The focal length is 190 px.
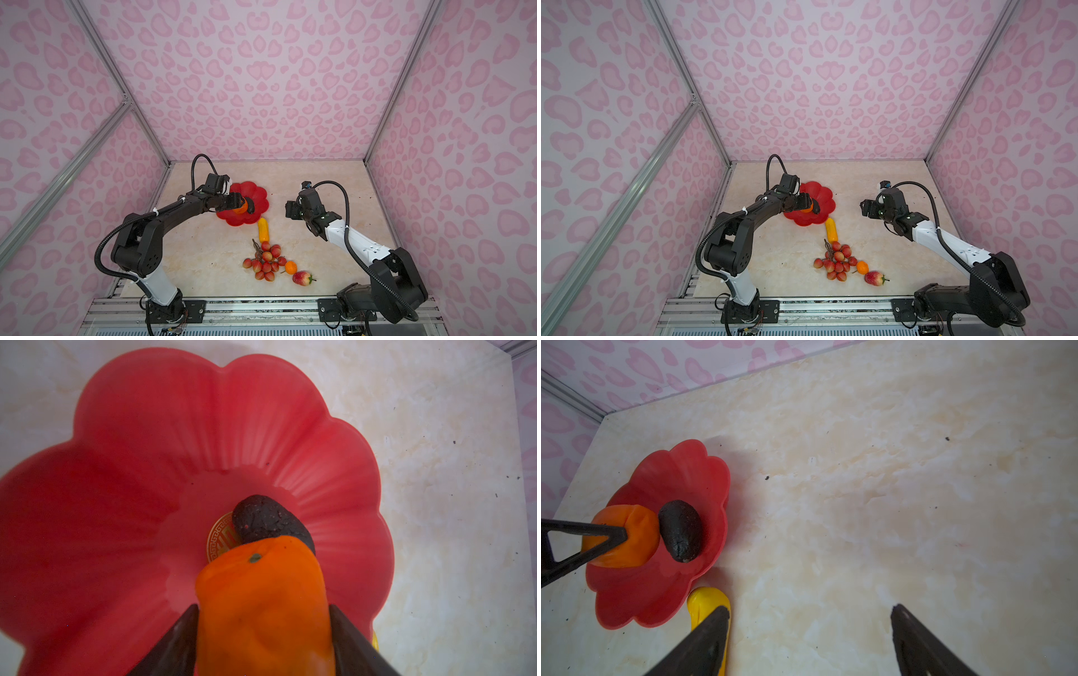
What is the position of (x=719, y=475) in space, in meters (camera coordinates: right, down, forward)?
(-0.126, -0.043, 0.270)

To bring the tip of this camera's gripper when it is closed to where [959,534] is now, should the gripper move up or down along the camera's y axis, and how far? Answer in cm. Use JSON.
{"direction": "up", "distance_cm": 2.5}

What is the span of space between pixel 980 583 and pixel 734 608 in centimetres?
27.2

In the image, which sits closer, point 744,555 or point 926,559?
point 926,559

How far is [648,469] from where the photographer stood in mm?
319

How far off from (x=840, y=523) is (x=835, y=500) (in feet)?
0.10

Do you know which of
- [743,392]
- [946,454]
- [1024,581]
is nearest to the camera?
[1024,581]

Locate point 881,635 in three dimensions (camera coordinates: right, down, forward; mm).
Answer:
(74, 119, 189)

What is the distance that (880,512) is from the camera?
227 millimetres

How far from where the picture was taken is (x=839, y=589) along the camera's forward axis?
21.3 cm

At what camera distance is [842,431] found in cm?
28.0

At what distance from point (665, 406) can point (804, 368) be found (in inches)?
14.04

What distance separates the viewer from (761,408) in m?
0.35

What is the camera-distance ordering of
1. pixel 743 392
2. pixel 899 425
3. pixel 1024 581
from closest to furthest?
1. pixel 1024 581
2. pixel 899 425
3. pixel 743 392

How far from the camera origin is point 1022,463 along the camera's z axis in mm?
199

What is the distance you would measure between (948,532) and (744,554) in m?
0.25

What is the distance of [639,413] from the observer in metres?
0.48

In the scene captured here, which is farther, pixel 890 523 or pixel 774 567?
pixel 774 567

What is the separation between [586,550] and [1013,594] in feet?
1.38

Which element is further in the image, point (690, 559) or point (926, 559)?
point (690, 559)

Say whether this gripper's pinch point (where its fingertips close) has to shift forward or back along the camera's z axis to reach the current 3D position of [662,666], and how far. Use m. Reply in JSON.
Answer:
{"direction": "back", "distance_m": 0.034}

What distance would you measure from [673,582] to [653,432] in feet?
1.14

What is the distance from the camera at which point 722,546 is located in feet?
0.72

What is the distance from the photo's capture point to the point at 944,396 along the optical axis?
9.82 inches

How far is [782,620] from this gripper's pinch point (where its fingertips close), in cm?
14.9

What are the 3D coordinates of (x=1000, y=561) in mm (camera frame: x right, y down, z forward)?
(185, 47, 179)

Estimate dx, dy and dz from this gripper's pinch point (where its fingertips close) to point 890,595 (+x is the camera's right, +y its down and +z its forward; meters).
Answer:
(0.087, 0.036, 0.103)
